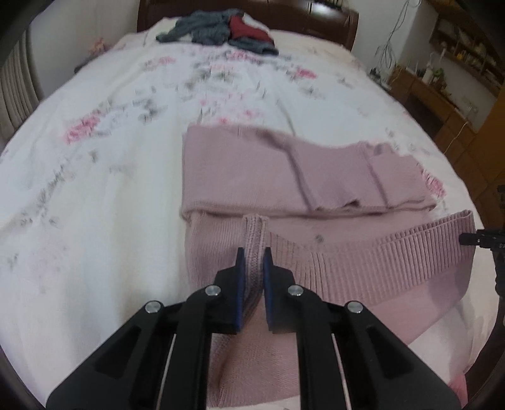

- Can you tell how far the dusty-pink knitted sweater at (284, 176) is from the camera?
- 264 millimetres.
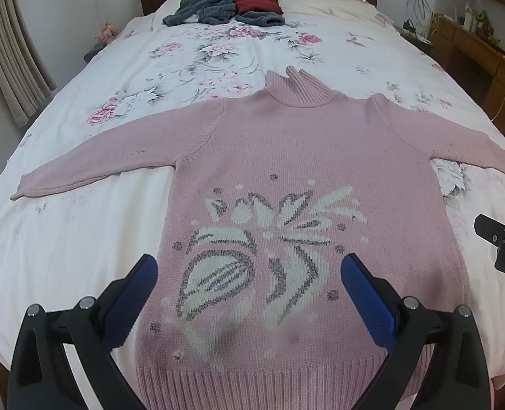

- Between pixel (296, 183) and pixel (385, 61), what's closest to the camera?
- Pixel (296, 183).
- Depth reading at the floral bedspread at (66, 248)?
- 256 millimetres.
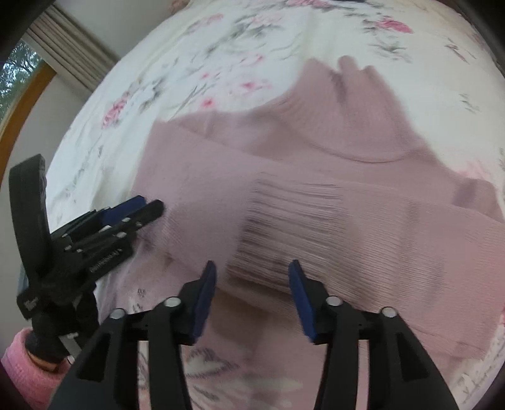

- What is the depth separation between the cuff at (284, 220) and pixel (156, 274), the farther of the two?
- 25 millimetres.
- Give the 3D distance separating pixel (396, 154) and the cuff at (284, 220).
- 127 millimetres.
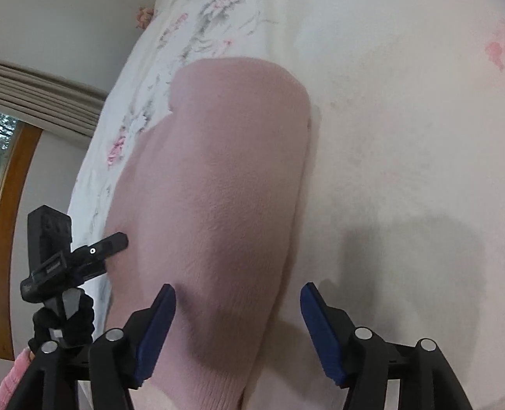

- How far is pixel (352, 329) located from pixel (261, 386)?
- 90 millimetres.
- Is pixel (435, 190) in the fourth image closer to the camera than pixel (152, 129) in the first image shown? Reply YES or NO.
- YES.
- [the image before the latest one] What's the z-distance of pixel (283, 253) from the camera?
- 151 millimetres.
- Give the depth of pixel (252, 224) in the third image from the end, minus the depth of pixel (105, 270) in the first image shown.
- 135 millimetres.
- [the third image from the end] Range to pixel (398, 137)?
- 340 millimetres.
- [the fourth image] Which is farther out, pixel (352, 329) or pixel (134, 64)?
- Pixel (134, 64).
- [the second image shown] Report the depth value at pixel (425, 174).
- 291 millimetres.
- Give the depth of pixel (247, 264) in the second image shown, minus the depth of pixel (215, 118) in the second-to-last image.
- 34 millimetres.
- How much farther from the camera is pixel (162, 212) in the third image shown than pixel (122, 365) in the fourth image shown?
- 127 millimetres.
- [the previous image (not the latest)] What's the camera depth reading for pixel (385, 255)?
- 123 millimetres.
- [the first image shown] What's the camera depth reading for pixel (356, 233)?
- 231 millimetres.
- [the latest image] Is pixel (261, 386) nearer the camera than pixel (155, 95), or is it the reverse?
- Pixel (261, 386).
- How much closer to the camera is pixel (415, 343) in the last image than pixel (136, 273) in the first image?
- 77 millimetres.
